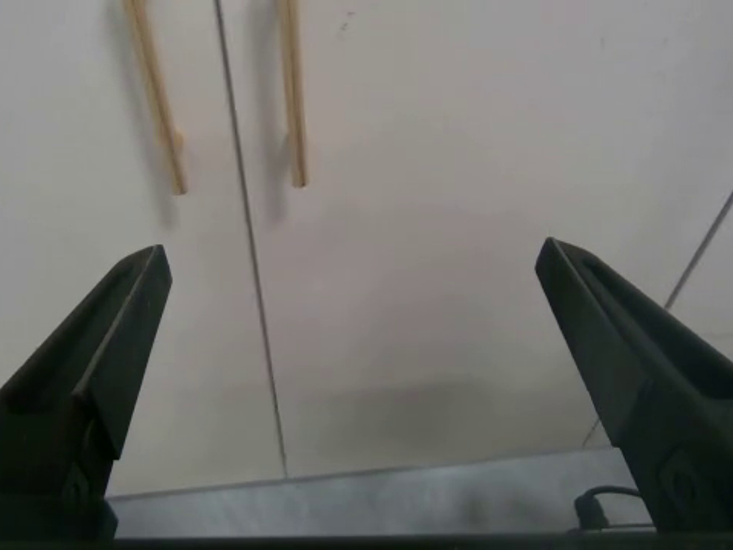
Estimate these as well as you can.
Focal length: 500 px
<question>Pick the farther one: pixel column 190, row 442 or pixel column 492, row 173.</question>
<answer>Pixel column 190, row 442.</answer>
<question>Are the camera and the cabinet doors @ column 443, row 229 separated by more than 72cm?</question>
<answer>No.</answer>
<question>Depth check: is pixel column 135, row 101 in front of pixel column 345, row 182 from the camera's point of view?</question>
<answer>Yes.</answer>
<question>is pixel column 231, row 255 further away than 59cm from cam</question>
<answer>No.</answer>
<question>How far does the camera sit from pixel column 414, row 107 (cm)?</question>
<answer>31.0cm.</answer>
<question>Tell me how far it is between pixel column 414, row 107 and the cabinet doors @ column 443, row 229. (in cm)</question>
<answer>10.4cm.</answer>
